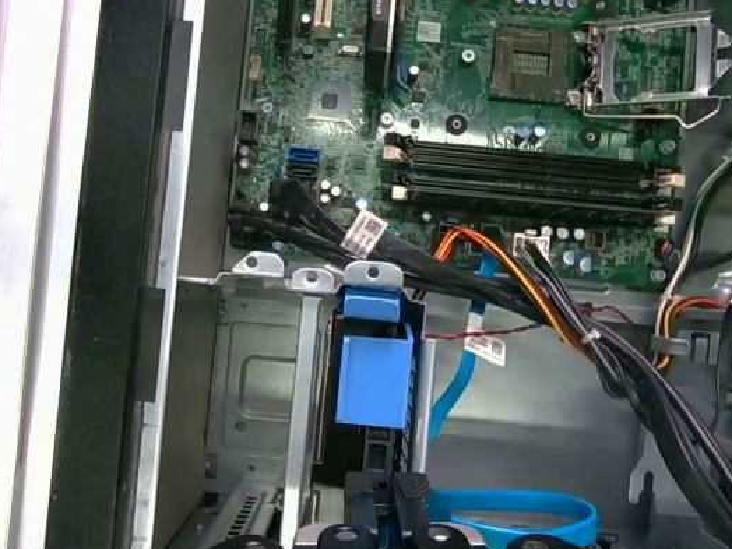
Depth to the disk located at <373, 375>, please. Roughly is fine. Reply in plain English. The distance from the camera to the disk located at <373, 375> is 0.16 m.
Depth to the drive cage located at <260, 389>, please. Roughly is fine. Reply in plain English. The distance from the camera to the drive cage located at <260, 389> is 0.32 m.
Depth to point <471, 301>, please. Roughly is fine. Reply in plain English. The distance from the camera to point <471, 301> is 0.26 m.
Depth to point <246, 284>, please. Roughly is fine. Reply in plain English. The distance from the camera to point <246, 284> is 0.18 m.
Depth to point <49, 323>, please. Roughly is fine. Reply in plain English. The distance from the camera to point <49, 323> is 0.32 m.
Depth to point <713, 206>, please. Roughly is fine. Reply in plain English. The distance from the camera to point <713, 206> is 0.32 m.
